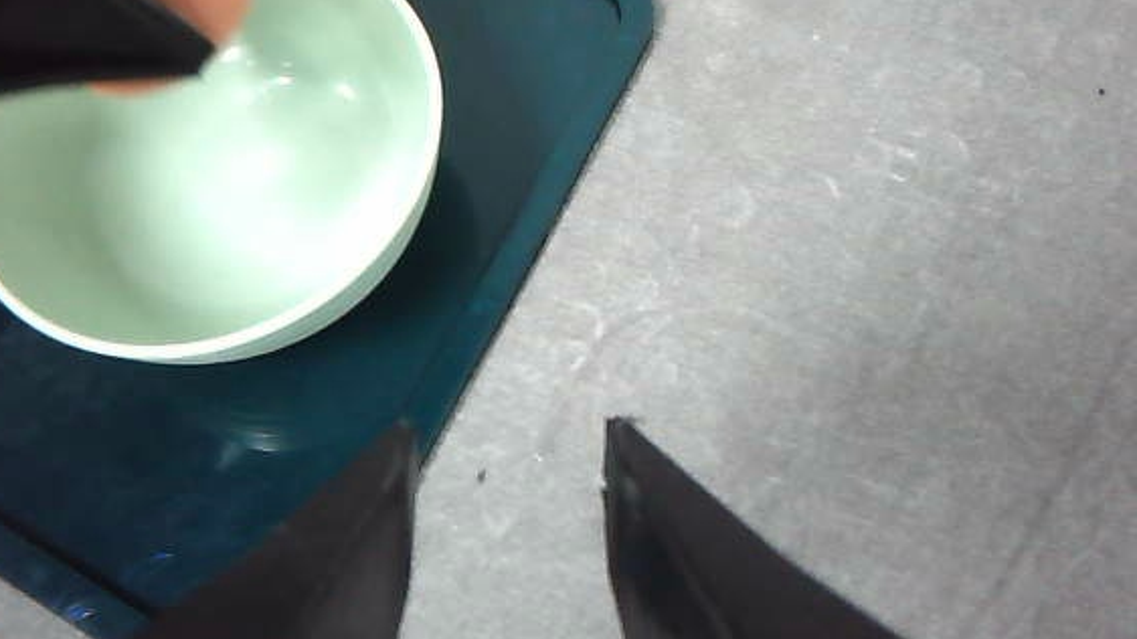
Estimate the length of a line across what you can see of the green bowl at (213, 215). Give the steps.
Actual size ≈ 13.1 cm
Opposite edges: (6, 304), (427, 43)
Apparent size = √((427 − 6)² + (304 − 43)²) = 495 px
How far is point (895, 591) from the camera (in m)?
0.249
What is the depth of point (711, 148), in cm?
30.7
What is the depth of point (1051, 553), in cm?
25.0
